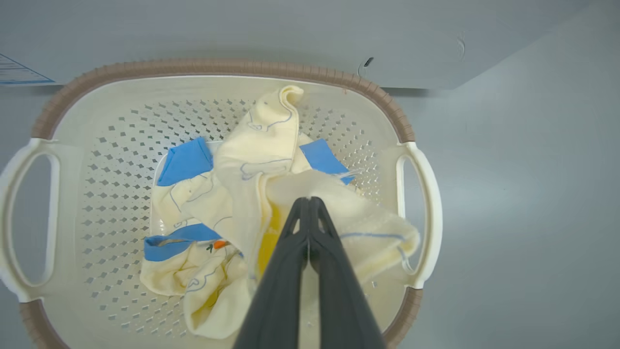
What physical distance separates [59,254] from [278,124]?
200 millimetres

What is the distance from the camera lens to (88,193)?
20.3 centimetres

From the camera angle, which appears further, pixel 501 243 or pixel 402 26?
pixel 501 243

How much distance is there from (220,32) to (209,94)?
0.05 meters

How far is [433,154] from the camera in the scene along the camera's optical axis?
371 millimetres

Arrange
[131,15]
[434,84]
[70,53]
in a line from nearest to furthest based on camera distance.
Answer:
[131,15] → [70,53] → [434,84]

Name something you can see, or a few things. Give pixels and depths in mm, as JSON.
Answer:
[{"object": "basket", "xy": [217, 65], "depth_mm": 192}, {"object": "clothes", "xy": [261, 145], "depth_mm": 211}]

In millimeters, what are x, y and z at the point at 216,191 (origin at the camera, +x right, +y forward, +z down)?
(-88, 229, 20)

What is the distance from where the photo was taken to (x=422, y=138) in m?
0.37

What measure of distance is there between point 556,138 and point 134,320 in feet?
2.23

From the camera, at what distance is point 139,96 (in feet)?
0.65

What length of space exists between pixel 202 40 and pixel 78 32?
0.10 m

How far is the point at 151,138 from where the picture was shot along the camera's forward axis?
0.25 metres

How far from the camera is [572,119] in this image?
43.6 centimetres

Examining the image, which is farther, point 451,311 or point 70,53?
point 451,311

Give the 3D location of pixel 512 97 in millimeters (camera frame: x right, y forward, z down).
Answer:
(367, 414, -132)

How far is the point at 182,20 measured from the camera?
18.0 cm

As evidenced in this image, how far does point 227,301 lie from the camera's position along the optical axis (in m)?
0.21
